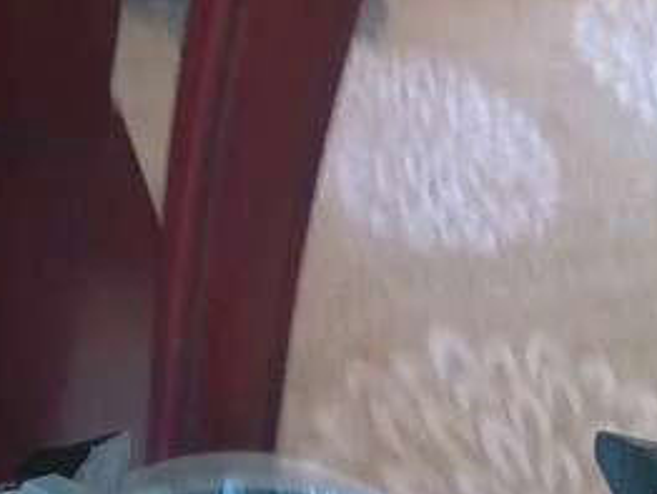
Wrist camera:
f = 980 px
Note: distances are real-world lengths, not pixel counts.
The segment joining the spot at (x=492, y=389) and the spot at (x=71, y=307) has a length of 353 mm.
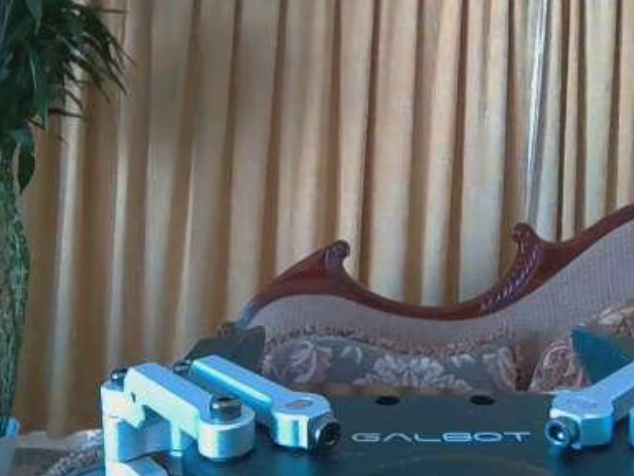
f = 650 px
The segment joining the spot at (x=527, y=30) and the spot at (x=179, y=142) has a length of 1398 mm.
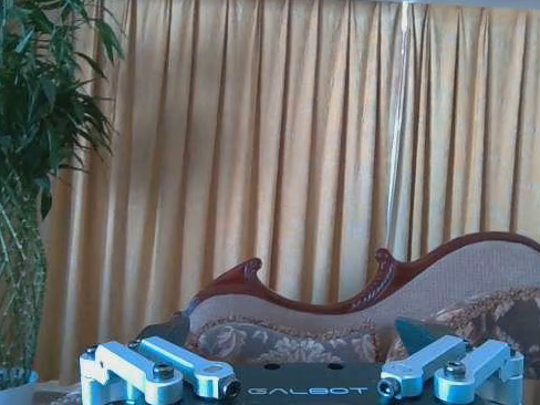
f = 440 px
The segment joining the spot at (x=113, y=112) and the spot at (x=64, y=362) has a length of 1422 mm.
